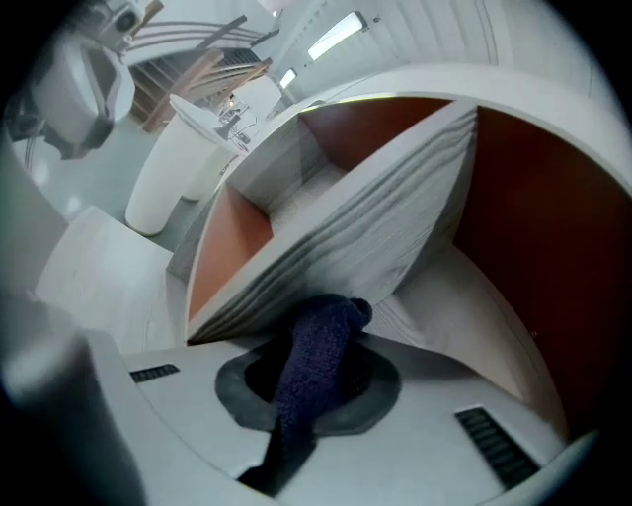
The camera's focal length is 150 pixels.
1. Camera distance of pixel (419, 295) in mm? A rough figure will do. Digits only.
128
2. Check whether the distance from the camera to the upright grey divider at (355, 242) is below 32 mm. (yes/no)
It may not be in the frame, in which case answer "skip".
No.
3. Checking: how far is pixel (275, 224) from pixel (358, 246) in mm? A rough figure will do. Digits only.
297
